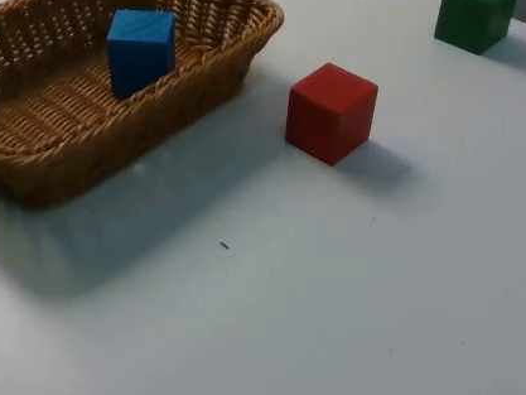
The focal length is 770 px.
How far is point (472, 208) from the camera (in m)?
0.573
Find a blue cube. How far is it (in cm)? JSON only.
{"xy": [141, 34], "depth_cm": 62.4}
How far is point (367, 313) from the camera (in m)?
0.505
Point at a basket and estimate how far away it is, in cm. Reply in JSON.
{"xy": [10, 91], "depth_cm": 67.5}
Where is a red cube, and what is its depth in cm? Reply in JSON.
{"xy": [332, 104], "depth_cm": 58.0}
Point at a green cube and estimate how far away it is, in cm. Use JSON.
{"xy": [478, 5], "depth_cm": 68.3}
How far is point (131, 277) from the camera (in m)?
0.533
